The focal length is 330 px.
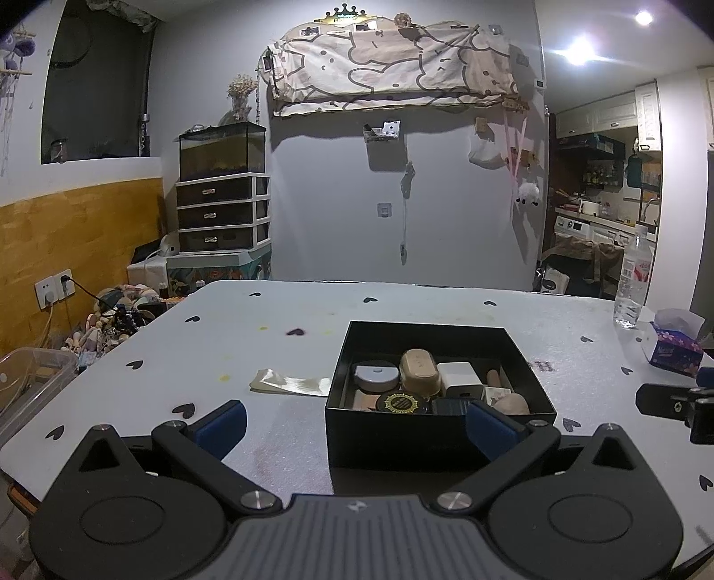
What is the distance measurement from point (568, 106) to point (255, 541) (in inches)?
143.73

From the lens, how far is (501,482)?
6.1 centimetres

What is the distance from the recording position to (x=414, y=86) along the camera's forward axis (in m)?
0.99

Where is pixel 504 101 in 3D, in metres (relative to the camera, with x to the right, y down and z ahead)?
(0.562, -0.848, 0.960)

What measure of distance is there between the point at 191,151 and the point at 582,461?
4.530 feet

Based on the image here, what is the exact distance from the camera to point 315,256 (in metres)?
1.36

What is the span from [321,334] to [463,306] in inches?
12.03

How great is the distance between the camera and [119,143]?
1.01 metres

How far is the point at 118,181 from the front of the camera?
0.98m

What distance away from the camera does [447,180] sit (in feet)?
3.85

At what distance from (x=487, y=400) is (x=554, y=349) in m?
0.24

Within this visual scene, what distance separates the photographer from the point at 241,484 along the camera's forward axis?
0.06 m

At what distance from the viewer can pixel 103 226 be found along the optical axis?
3.089 ft

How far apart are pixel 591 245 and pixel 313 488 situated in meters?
1.40

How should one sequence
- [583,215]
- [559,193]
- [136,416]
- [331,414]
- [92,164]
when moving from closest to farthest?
1. [331,414]
2. [136,416]
3. [92,164]
4. [583,215]
5. [559,193]

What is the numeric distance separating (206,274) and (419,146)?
92.8 cm

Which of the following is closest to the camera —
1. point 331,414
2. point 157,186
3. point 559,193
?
point 331,414

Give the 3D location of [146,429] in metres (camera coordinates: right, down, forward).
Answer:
(-0.230, 0.114, 0.301)

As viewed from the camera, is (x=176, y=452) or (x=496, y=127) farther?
(x=496, y=127)

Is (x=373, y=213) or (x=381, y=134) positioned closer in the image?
(x=381, y=134)

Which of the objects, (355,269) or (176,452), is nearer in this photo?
(176,452)

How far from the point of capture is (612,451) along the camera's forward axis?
0.07 metres

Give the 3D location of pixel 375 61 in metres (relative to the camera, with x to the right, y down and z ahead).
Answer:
(0.076, -1.010, 0.976)
